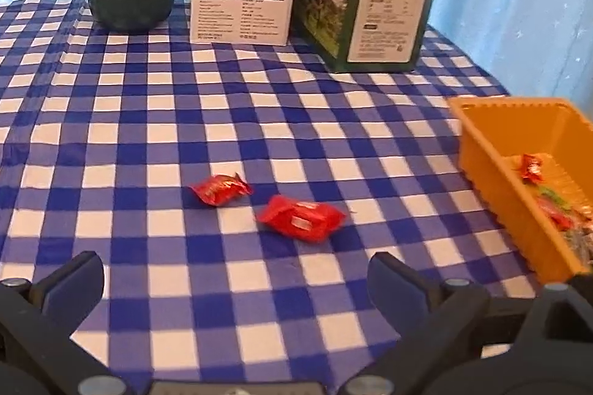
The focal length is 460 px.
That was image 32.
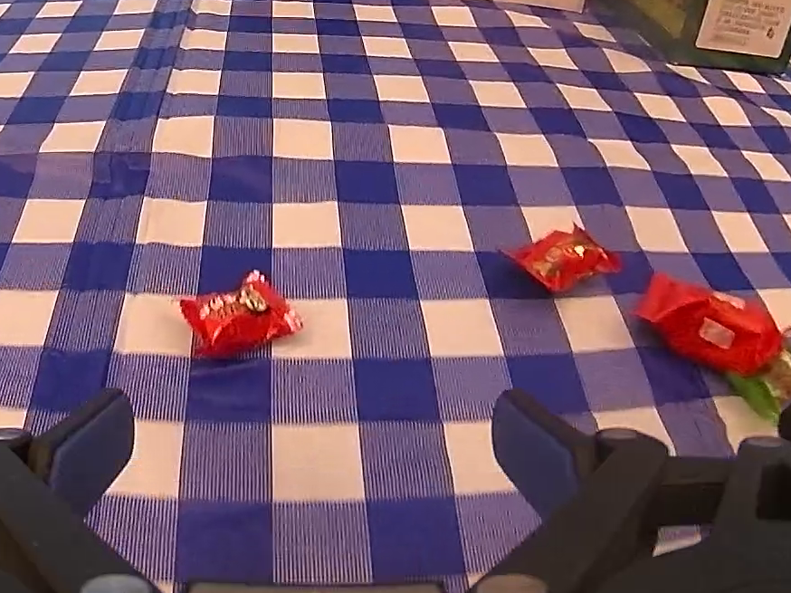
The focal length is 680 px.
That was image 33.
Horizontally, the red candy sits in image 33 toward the left.
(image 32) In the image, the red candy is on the right.
